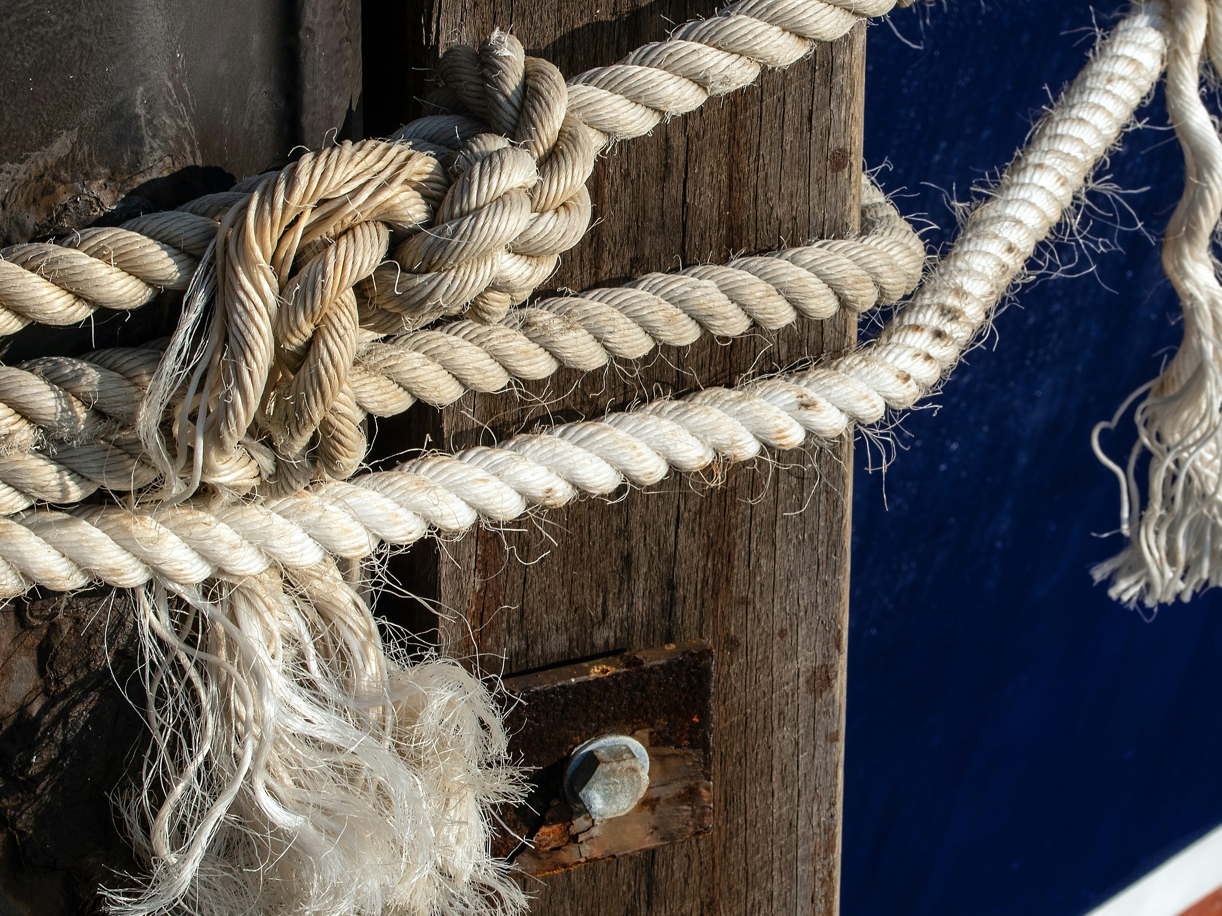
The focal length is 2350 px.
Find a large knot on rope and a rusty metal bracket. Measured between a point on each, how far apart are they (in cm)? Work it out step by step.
Large knot on rope: at (1208, 376), depth: about 95.0 cm
Rusty metal bracket: at (612, 710), depth: about 84.8 cm
Difference in the image plane: about 26.0 cm
Depth difference = 95.0 - 84.8 = 10.2 cm
Total distance = sqrt(difference in the image plane^2 + depth difference^2) = sqrt(26.0^2 + 10.2^2) = 27.9 cm
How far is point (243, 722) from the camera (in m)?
0.749
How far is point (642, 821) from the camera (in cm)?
86.7
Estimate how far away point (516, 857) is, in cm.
84.5
